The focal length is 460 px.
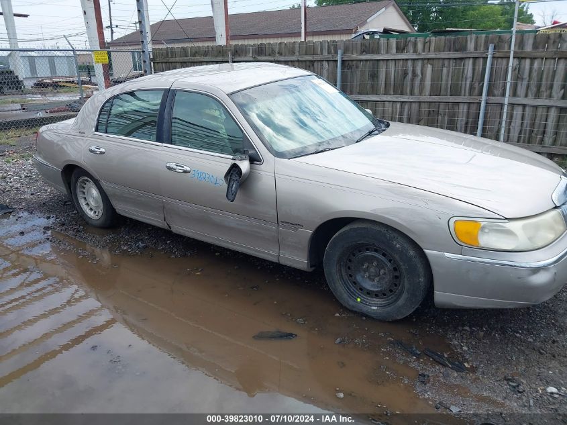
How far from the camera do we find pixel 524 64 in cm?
721

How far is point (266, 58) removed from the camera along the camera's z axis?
9.55 m

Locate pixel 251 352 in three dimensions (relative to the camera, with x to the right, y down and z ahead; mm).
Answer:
(-221, 959, 3162)

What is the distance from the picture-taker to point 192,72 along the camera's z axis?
456cm

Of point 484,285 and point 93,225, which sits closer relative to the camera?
point 484,285

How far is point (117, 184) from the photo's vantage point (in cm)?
464

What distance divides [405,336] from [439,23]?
45296 millimetres

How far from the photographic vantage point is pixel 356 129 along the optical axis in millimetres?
4184

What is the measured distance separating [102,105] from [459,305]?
13.0 ft

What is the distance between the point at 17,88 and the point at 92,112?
2224 cm

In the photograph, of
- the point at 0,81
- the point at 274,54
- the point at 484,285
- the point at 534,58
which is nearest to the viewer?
the point at 484,285

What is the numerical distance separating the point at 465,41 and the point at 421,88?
3.36 feet

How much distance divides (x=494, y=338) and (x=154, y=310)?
255cm

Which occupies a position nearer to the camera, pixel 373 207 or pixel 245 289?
pixel 373 207

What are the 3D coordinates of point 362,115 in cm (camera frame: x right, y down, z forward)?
(77, -95, 453)

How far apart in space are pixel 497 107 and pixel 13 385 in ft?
24.9

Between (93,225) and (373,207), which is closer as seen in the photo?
(373,207)

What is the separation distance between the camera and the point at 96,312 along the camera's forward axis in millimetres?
3715

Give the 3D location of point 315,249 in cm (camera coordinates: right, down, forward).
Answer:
(25, 29, 356)

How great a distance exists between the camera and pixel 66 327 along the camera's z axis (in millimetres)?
3521

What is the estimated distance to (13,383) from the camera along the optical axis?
2926mm

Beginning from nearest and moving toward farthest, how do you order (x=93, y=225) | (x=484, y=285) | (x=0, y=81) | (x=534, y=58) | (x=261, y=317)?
1. (x=484, y=285)
2. (x=261, y=317)
3. (x=93, y=225)
4. (x=534, y=58)
5. (x=0, y=81)

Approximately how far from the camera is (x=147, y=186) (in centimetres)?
432
